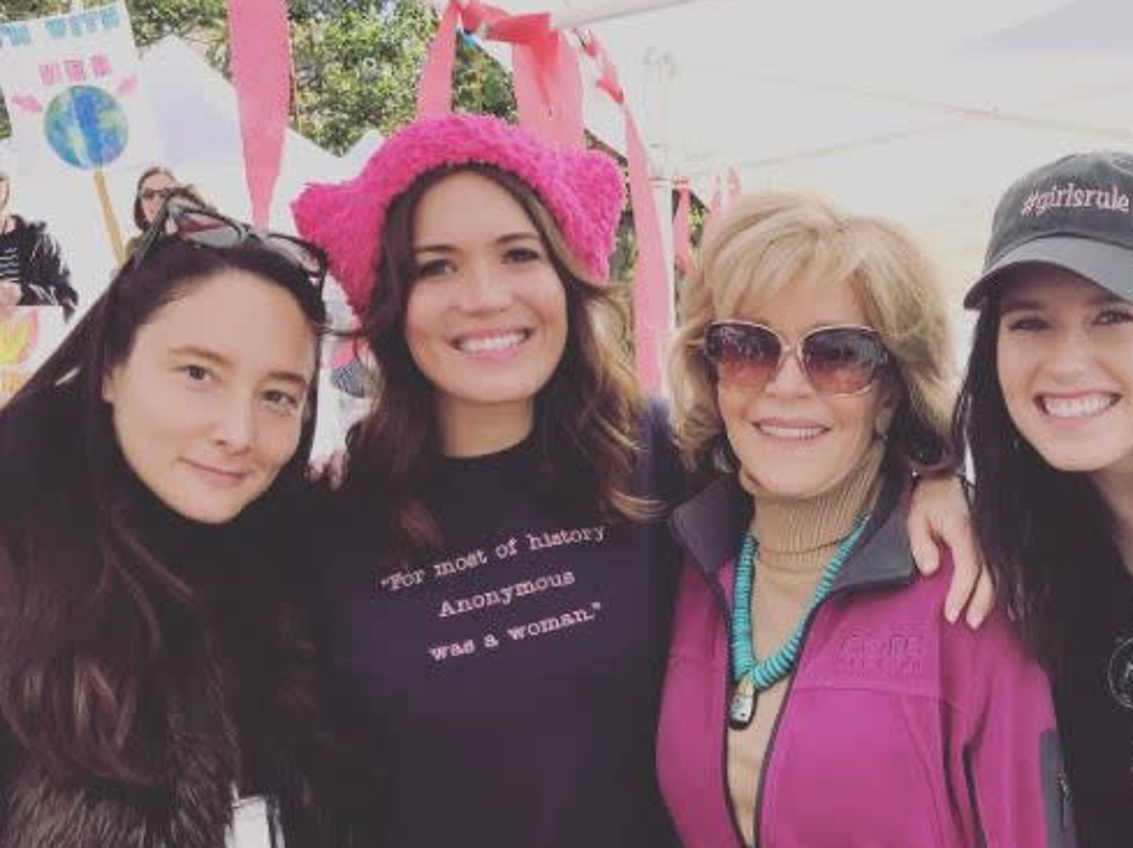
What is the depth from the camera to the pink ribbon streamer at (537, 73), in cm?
319.3
